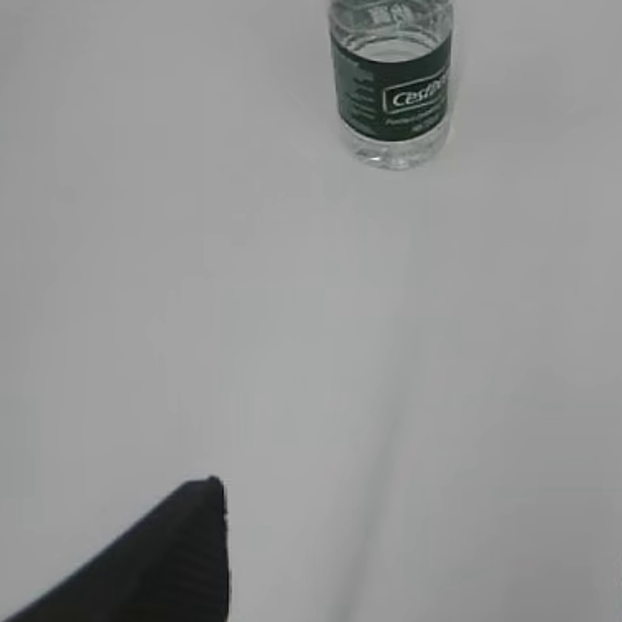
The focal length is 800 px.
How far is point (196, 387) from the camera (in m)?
0.381
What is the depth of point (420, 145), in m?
0.436
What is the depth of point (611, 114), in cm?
47.3
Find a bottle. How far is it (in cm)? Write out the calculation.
Position in the image: (389, 64)
Endpoints: (333, 71), (451, 71)
Size in pixels = 451 - 333 = 118 px
Real size: about 5.9 cm
Distance = focal length * real size / size in pixels = 800 * 5.9 / 118 = 40.0 cm
